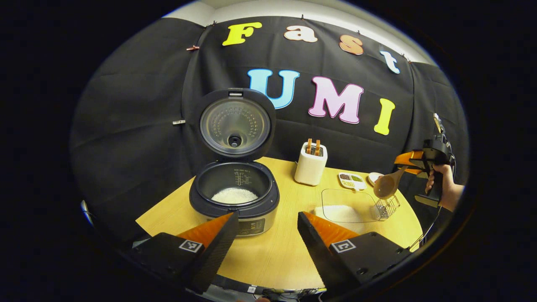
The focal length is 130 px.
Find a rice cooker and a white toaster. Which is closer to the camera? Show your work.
Rice cooker: at (251, 210), depth: about 25.5 cm
White toaster: at (311, 165), depth: about 54.9 cm
Depths: 25.5 < 54.9
Answer: rice cooker
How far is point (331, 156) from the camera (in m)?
0.81
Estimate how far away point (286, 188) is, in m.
0.56
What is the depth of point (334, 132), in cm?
75.9
